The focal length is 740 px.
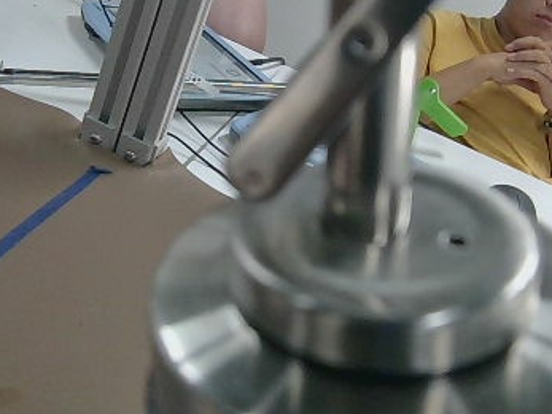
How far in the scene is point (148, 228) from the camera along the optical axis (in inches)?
21.64

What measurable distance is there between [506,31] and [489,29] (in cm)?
3.8

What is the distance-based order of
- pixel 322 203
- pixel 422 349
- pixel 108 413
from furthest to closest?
pixel 108 413 > pixel 322 203 > pixel 422 349

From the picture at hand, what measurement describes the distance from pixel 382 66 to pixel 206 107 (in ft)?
2.858

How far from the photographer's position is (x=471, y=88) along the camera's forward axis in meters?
1.364

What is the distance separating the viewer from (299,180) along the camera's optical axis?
158 millimetres

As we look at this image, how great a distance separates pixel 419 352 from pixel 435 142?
113.5 centimetres

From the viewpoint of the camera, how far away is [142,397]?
41.8 cm

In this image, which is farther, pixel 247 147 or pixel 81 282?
pixel 81 282

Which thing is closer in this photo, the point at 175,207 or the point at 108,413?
the point at 108,413

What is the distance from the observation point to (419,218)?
0.149 metres

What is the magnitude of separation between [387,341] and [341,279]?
0.045 ft

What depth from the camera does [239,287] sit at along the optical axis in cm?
14.0

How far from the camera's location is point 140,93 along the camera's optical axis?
22.87 inches

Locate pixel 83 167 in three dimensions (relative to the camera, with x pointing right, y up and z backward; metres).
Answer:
(-0.152, 0.031, -0.582)

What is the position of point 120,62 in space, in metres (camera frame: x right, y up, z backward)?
(-0.123, 0.113, -0.572)

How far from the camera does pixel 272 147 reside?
135 mm

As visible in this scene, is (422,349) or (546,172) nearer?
(422,349)

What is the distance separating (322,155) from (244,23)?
1.308 metres

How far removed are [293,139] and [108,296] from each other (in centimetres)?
36.4

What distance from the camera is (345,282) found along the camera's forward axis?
5.20 inches

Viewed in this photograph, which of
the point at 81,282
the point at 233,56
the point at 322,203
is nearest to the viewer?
the point at 322,203

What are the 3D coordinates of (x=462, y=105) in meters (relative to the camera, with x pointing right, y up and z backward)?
(0.369, 0.200, -1.446)
